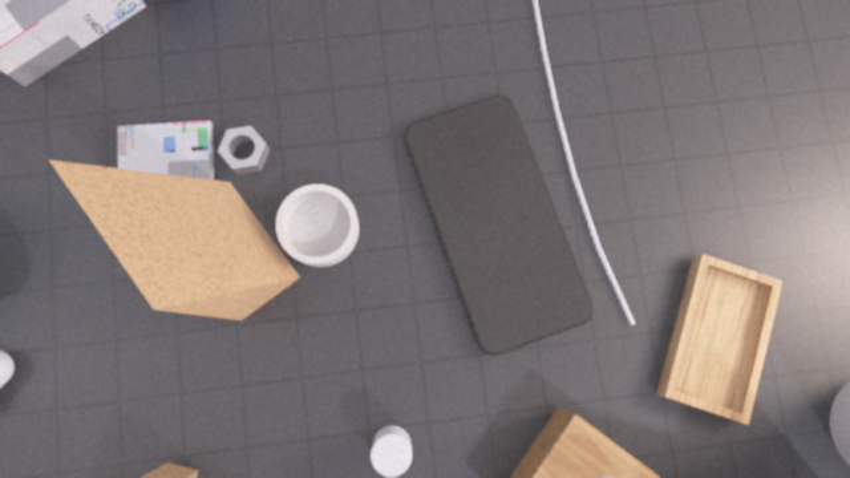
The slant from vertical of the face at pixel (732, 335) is 90 deg.
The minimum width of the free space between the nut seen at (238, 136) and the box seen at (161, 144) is 0.7 cm.
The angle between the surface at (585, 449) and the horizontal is 0 deg.
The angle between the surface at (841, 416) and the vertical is 2 deg.
